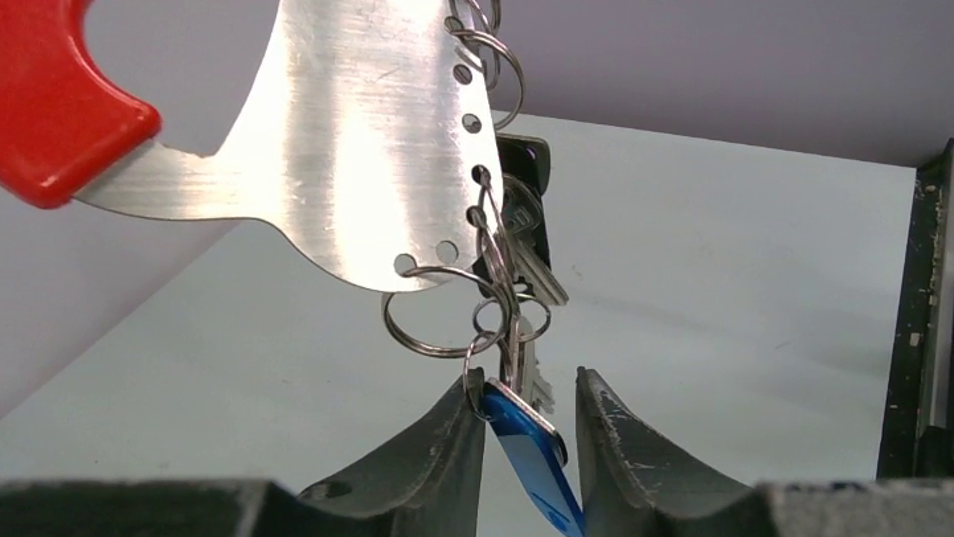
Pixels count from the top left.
**I need to center on the silver metal plate at (x=324, y=124). Shift left or right?**
Left.

**How long is a straight line from the fingertips to the blue key at (x=531, y=442)? (in cm)**
2.2cm.

